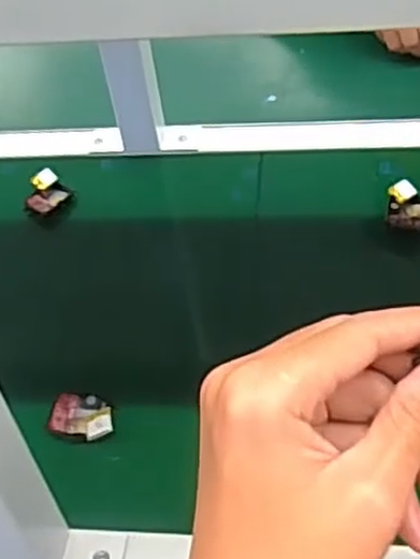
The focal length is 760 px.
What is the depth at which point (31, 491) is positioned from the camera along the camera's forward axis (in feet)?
1.49

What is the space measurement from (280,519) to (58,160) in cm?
57.4

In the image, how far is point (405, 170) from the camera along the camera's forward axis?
127.8cm

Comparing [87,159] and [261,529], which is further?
[87,159]

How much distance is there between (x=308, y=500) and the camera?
25.2 cm

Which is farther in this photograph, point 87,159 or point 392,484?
point 87,159

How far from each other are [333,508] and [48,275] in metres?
0.55

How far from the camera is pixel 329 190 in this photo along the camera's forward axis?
110.5 centimetres

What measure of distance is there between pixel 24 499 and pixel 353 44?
2.068ft

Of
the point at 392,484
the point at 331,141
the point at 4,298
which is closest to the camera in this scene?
the point at 392,484

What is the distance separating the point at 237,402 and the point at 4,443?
0.21 metres

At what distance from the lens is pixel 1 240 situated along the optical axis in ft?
2.39

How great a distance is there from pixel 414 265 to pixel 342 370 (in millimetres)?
1067

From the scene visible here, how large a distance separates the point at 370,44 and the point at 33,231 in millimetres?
431

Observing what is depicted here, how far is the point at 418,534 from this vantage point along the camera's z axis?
286mm

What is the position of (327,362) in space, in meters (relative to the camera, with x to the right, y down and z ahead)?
(0.040, 0.028, 0.263)

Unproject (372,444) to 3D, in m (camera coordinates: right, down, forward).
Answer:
(0.054, 0.055, 0.264)

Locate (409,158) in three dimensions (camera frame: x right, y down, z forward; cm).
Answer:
(34.2, -20.8, 129.2)

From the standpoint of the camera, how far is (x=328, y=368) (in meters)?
0.26

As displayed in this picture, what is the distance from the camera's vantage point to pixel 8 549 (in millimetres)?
462

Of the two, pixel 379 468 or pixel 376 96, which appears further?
pixel 376 96

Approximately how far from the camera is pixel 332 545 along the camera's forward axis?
24.8 centimetres

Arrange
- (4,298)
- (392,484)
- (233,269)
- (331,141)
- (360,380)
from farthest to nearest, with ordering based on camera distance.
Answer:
(233,269) > (331,141) > (4,298) > (360,380) > (392,484)
